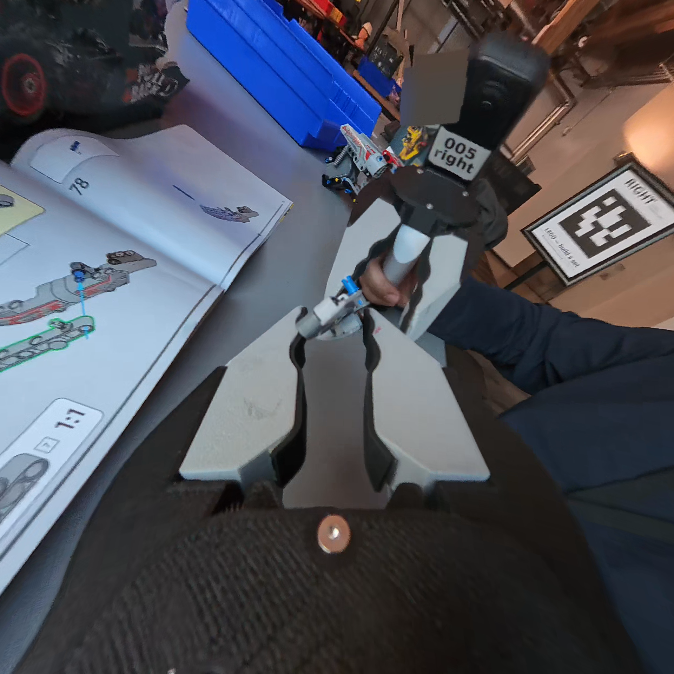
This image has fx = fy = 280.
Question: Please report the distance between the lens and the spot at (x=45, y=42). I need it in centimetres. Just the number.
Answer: 14.4

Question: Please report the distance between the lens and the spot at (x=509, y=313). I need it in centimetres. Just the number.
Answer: 36.5

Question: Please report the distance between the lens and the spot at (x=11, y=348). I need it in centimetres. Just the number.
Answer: 11.0

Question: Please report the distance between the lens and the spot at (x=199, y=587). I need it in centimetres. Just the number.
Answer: 4.4

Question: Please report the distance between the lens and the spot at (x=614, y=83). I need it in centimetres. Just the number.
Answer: 419.9

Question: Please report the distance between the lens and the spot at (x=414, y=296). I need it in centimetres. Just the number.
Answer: 17.8

